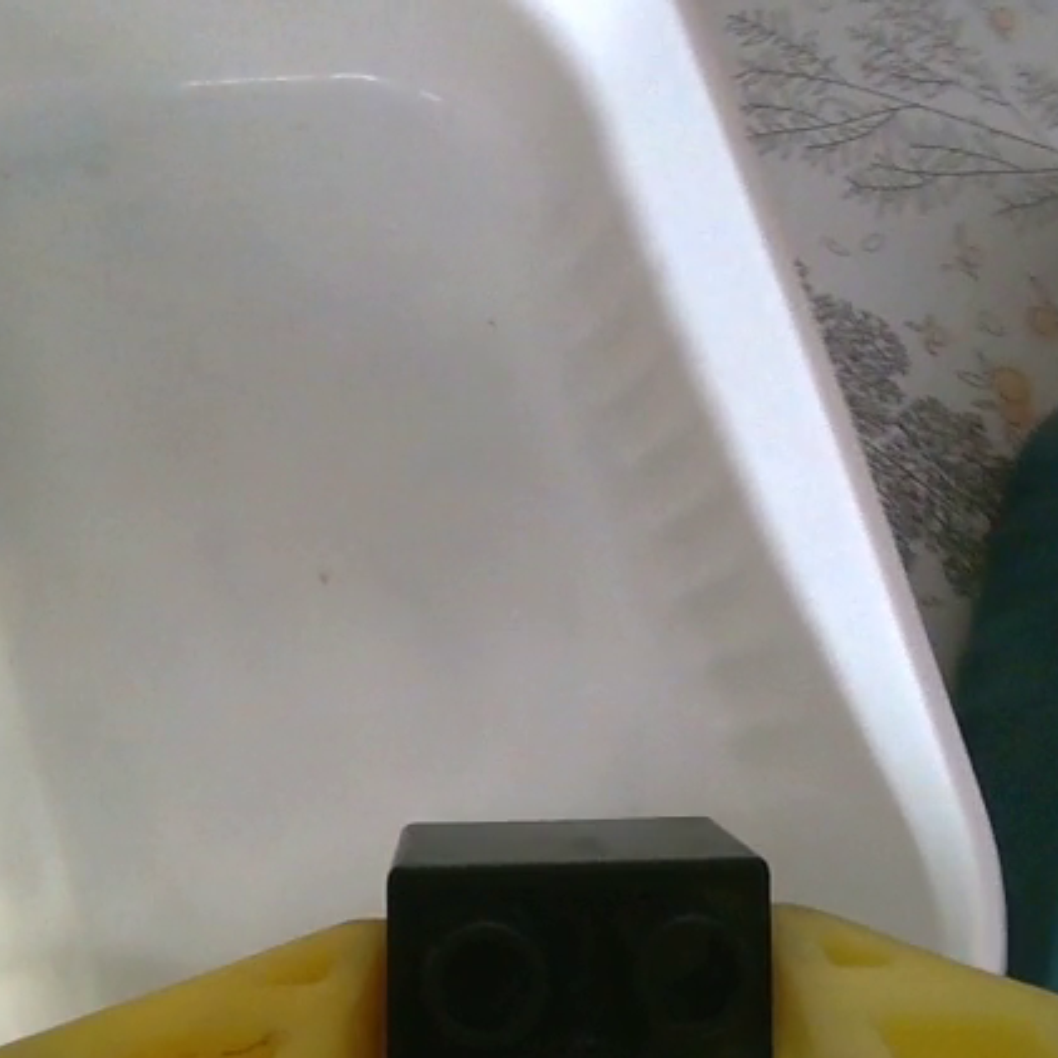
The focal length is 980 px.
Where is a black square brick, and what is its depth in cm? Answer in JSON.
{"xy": [579, 966], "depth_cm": 7.9}
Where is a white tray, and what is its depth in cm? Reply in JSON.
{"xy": [300, 438], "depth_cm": 19.8}
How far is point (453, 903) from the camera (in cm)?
7.9
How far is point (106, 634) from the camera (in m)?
0.18
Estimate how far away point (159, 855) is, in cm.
17.7
